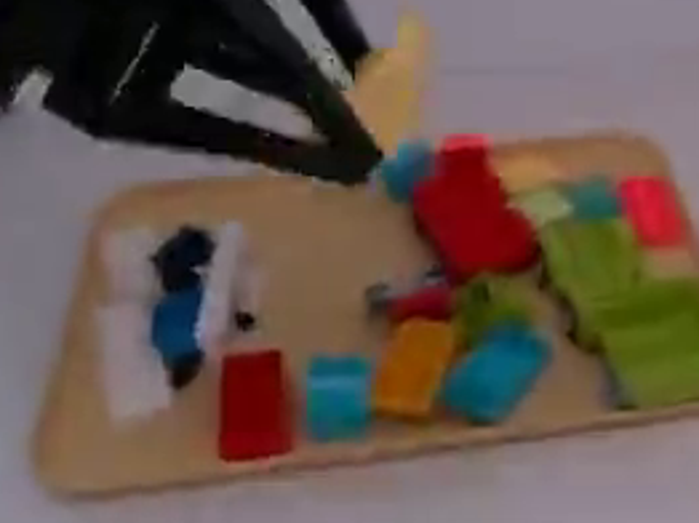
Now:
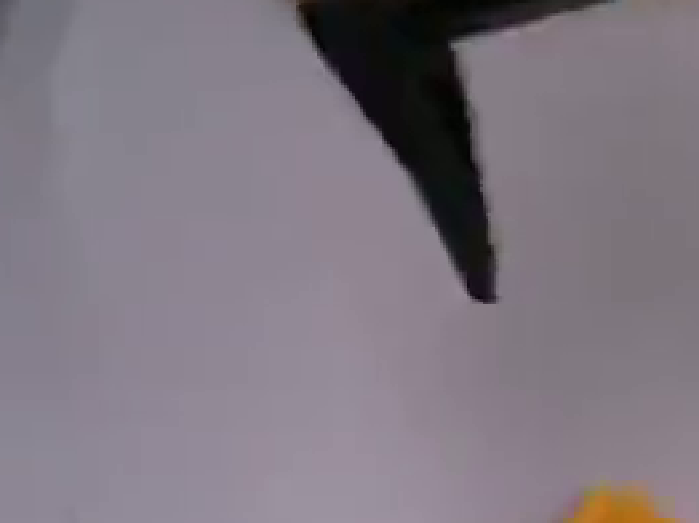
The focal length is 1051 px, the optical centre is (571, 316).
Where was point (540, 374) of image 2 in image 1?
out of view
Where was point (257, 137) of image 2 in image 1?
out of view
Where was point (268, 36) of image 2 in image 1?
out of view
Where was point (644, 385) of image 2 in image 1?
out of view
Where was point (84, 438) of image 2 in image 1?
out of view
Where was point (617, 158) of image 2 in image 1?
out of view
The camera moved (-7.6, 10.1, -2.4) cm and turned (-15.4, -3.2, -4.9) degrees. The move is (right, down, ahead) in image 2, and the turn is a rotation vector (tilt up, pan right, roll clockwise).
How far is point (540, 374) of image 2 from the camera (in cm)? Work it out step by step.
Same point in image 1: out of view, so can't triangulate
Depth ≈ 43.2 cm
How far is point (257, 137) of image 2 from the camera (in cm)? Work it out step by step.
Same point in image 1: out of view, so can't triangulate
Depth ≈ 50.2 cm
